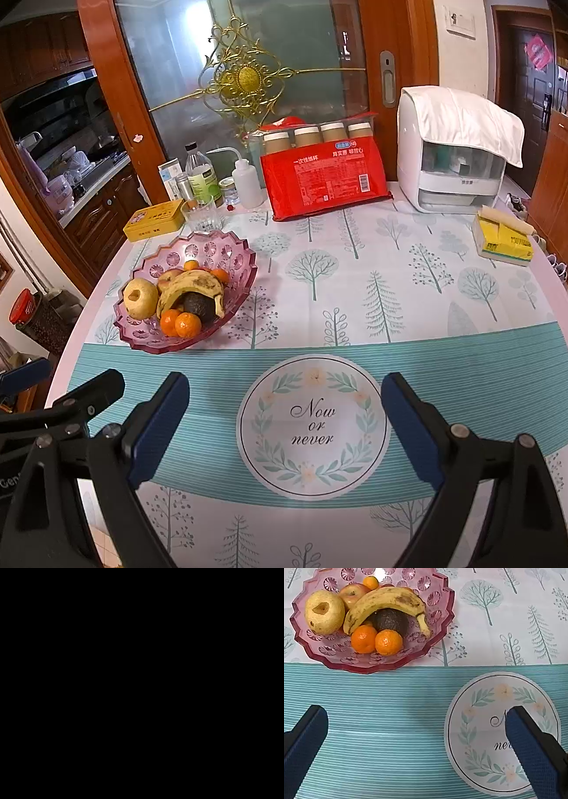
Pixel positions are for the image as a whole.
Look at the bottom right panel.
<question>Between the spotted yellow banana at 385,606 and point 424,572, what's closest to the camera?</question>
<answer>The spotted yellow banana at 385,606, it seems.</answer>
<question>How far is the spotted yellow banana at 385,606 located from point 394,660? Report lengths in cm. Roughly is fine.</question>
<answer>Somewhere around 9cm.</answer>
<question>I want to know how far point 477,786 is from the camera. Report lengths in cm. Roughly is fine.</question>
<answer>I'd say 32cm.</answer>
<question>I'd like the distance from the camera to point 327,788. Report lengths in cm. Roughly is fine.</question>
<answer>Close to 30cm.</answer>
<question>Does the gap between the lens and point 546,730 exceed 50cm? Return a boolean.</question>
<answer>False</answer>
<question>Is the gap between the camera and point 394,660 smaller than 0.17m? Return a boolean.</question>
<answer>False</answer>
